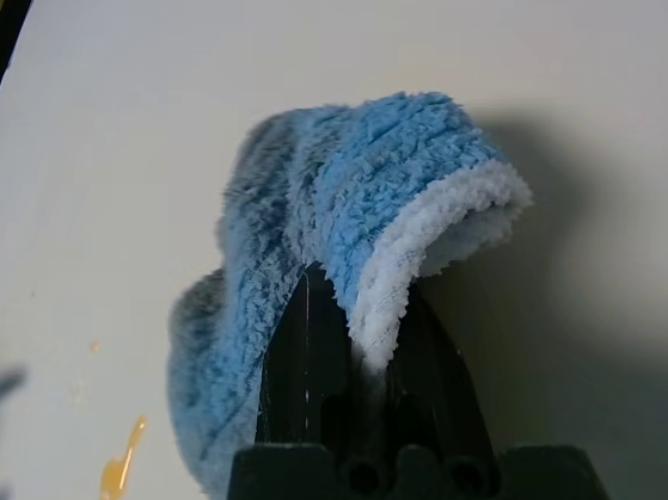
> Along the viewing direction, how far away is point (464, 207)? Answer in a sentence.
Point (464, 207) has a depth from the camera of 9.3 cm.
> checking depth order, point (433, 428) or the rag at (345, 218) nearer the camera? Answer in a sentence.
In the comparison between point (433, 428) and the rag at (345, 218), the closer to the camera is point (433, 428).
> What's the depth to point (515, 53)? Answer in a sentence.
The estimated depth of point (515, 53) from the camera is 16.1 cm.
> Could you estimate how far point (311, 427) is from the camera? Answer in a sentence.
The camera sees point (311, 427) at a depth of 7.4 cm.
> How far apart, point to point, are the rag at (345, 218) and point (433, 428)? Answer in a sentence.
The vector from the rag at (345, 218) to point (433, 428) has a length of 4.5 cm.
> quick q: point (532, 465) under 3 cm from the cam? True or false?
false
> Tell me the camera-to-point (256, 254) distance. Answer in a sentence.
Point (256, 254) has a depth from the camera of 13.1 cm.
